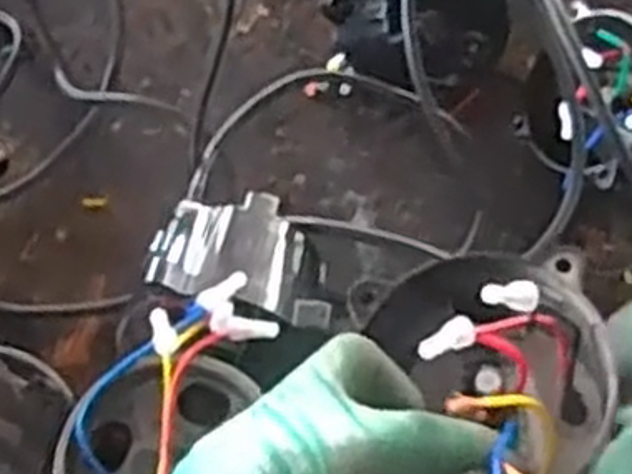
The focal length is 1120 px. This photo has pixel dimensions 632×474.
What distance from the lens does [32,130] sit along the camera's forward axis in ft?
2.352

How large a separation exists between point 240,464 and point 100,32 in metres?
0.428

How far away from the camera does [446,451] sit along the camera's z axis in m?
0.366

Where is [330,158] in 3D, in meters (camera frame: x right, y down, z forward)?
(0.009, -0.049, 0.703)

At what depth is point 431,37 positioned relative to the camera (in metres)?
0.649

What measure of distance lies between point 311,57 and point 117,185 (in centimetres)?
14.9

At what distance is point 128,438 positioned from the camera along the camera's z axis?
0.478 m

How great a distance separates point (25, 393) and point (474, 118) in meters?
0.316

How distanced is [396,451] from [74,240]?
374mm

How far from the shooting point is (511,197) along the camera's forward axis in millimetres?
706

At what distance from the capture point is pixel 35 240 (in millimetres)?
688

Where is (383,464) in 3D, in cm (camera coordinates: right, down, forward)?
(2.1, 7.1, 35.9)

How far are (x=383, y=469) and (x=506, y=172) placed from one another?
1.262 ft

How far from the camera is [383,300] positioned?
42.2 centimetres

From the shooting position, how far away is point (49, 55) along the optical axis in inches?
27.97

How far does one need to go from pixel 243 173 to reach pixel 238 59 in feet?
0.280

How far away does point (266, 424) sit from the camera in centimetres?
36.6

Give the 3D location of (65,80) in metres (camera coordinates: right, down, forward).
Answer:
(-0.155, -0.097, 0.695)
